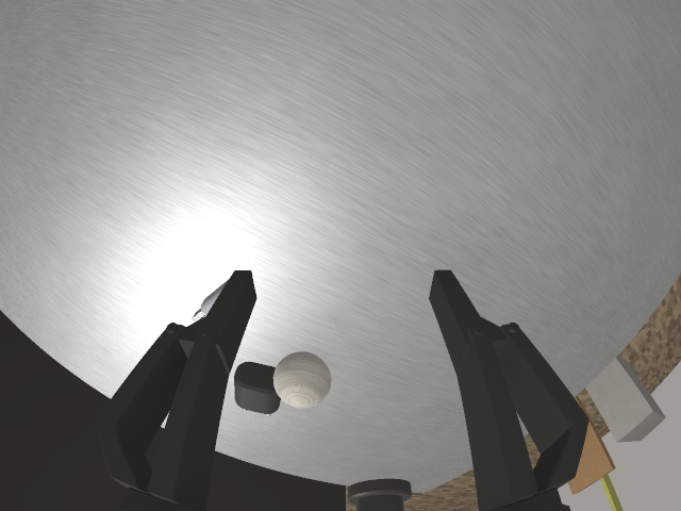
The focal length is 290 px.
Euclidean distance the plug at [255, 388] to the ball at [302, 379]: 4.0 centimeters
Distance (the spot at [374, 170], the spot at [57, 395]): 69.7 centimeters
closer to viewer the spot at [408, 407] vs the ball at [302, 379]: the ball at [302, 379]
measured depth of the spot at [374, 170]: 13.1 centimeters
further back: the spot at [57, 395] or the spot at [70, 199]: the spot at [57, 395]
the plug at [255, 388] z distance from camera: 17.1 centimeters
the spot at [360, 284] distance from the spot at [408, 407]: 13.1 centimeters
